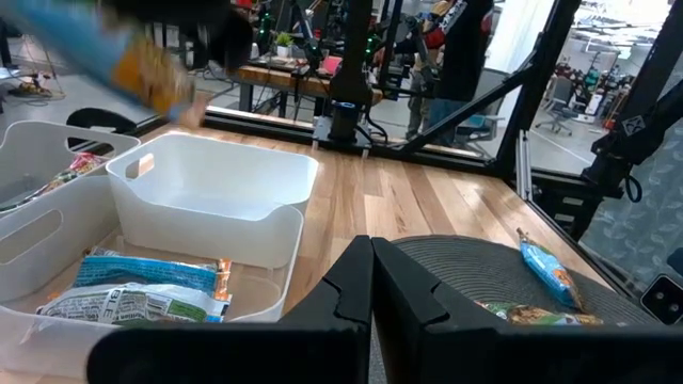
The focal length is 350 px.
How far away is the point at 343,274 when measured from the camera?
76mm

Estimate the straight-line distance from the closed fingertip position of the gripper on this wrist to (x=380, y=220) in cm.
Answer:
38.4

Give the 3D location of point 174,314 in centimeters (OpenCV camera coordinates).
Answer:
(-12.5, 8.7, 25.2)

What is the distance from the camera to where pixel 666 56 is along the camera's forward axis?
57.0cm

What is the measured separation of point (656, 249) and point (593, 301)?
107.8 centimetres

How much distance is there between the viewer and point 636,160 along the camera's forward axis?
635mm

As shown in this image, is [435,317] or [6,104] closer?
[435,317]

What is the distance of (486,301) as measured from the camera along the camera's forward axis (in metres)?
0.362

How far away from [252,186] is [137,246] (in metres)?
0.151

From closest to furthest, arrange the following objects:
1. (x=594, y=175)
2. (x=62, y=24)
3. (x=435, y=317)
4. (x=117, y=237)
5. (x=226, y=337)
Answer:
(x=226, y=337) → (x=435, y=317) → (x=62, y=24) → (x=117, y=237) → (x=594, y=175)

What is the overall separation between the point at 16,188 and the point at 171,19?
34.2cm

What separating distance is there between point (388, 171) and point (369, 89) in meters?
0.161

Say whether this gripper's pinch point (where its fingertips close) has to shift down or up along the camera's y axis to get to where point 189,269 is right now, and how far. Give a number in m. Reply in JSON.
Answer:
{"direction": "down", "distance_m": 0.044}

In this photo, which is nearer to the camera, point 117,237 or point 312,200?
point 117,237

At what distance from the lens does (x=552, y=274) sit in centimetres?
38.0

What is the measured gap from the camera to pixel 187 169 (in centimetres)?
44.8

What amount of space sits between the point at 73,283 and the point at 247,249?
0.485ft

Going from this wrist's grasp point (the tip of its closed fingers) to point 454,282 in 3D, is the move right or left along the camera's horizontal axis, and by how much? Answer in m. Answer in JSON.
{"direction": "right", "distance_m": 0.112}

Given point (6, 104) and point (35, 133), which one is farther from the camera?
point (6, 104)

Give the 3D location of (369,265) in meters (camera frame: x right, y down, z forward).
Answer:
(0.006, 0.016, 0.082)

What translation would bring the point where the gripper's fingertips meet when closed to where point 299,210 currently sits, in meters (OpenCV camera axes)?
(-0.050, -0.006, 0.199)

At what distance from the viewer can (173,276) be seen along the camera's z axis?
11.21 inches

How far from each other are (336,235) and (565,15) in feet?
1.712

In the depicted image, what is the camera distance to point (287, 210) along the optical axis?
12.24 inches

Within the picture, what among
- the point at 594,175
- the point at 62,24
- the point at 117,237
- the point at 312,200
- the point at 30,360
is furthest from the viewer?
the point at 594,175

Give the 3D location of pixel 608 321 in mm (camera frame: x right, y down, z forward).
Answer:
(275, 131, 355)

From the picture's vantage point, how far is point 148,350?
0.033 meters
